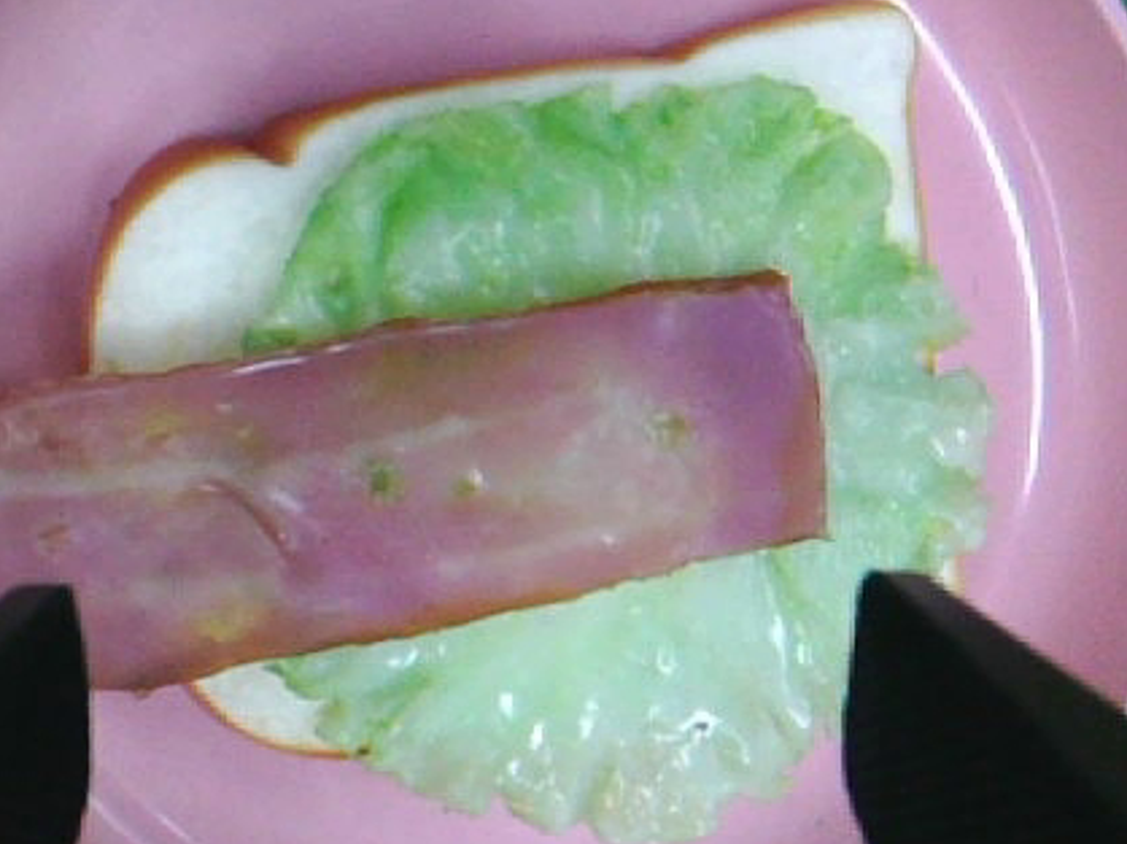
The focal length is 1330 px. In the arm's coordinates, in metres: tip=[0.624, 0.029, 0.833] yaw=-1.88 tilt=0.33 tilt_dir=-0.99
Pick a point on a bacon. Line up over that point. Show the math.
Bacon: at (411, 475)
Where the gripper would land: (356, 502)
Offset right in the image ≈ 0.007 m
Offset up in the image ≈ 0.003 m
Image right, in the arm's axes = (cos(yaw), sin(yaw)) = (cos(-1.88), sin(-1.88)) = (-0.304, -0.953)
Image up, in the arm's axes = (-sin(yaw), cos(yaw)) = (0.953, -0.304)
Move = offset right × image right + offset up × image up = 0.007 × (-0.304, -0.953) + 0.003 × (0.953, -0.304) = (0.001, -0.008) m
Target = tip + move = (0.624, 0.029) + (0.001, -0.008) = (0.625, 0.021) m
Distance to move = √(0.001² + (-0.008)²) = 0.008 m
Lined up before moving (within 0.02 m)? 0.008 < 0.02, so yes
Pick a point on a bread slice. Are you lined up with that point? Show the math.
Bread slice: at (208, 222)
Where the gripper would land: (356, 502)
Offset right in the image ≈ -0.019 m
Offset up in the image ≈ 0.038 m
Image right, in the arm's axes = (cos(yaw), sin(yaw)) = (cos(-1.88), sin(-1.88)) = (-0.304, -0.953)
Image up, in the arm's axes = (-sin(yaw), cos(yaw)) = (0.953, -0.304)
Move = offset right × image right + offset up × image up = -0.019 × (-0.304, -0.953) + 0.038 × (0.953, -0.304) = (0.042, 0.007) m
Target = tip + move = (0.624, 0.029) + (0.042, 0.007) = (0.666, 0.036) m
Distance to move = √(0.042² + 0.007²) = 0.043 m
Lined up (within 0.02 m)? 0.043 ≥ 0.02, so no
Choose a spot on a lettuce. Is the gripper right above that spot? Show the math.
Lettuce: at (621, 707)
Where the gripper would land: (356, 502)
Offset right in the image ≈ 0.042 m
Offset up in the image ≈ -0.036 m
Image right, in the arm's axes = (cos(yaw), sin(yaw)) = (cos(-1.88), sin(-1.88)) = (-0.304, -0.953)
Image up, in the arm's axes = (-sin(yaw), cos(yaw)) = (0.953, -0.304)
Move = offset right × image right + offset up × image up = 0.042 × (-0.304, -0.953) + (-0.036) × (0.953, -0.304) = (-0.047, -0.029) m
Target = tip + move = (0.624, 0.029) + (-0.047, -0.029) = (0.577, 0.000) m
Distance to move = √((-0.047)² + (-0.029)²) = 0.055 m
Lined up (within 0.02 m)? 0.055 ≥ 0.02, so no
